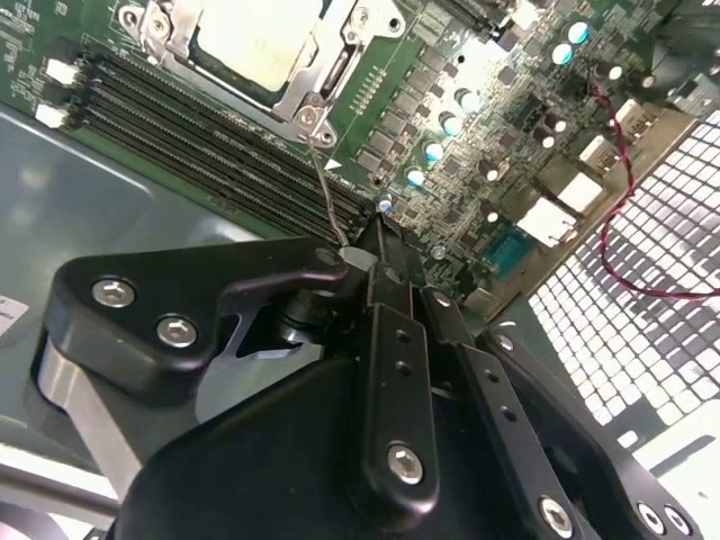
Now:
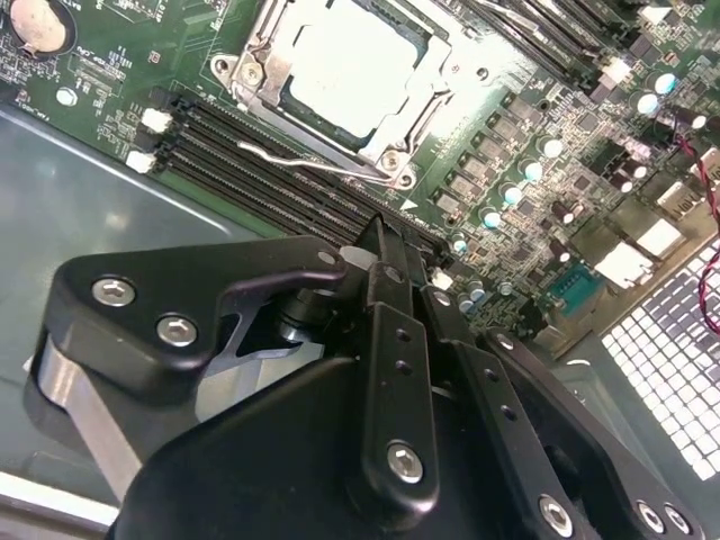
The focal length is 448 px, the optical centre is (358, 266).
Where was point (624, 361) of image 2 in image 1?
[546, 319]
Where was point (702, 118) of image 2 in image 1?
[618, 69]
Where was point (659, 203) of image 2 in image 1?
[583, 159]
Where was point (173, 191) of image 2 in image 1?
[94, 151]
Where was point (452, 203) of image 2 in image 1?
[375, 161]
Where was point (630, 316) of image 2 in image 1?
[554, 275]
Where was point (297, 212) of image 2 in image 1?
[219, 171]
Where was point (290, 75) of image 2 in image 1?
[197, 26]
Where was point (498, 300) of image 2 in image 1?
[433, 266]
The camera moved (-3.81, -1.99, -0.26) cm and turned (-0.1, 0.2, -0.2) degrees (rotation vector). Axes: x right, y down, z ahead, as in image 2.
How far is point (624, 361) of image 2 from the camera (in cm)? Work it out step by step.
In image 1: (546, 319)
Lens distortion: small
Without the rotation = (546, 319) rotated by (0.1, -0.2, 0.2) degrees = (544, 319)
Parallax in x = 544 - 624 = -80 px
Pixels from centre = 544 - 358 = 186 px
Depth = (focal length * move right - pixels from centre * move ahead) / parallax = (448 * (-3.81) - 186 * (-0.26)) / (-80) = (-1706.88 - (-48.36)) / (-80) = -1658.52 / (-80) = 20.7 cm
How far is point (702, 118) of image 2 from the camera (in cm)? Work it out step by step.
In image 1: (618, 69)
Lens distortion: small
Without the rotation = (618, 69) rotated by (0.1, -0.2, 0.2) degrees = (617, 69)
Parallax in x = 617 - 702 = -85 px
Pixels from centre = 617 - 358 = 259 px
Depth = (focal length * move right - pixels from centre * move ahead) / parallax = (448 * (-3.81) - 259 * (-0.26)) / (-85) = (-1706.88 - (-67.34)) / (-85) = -1639.54 / (-85) = 19.3 cm
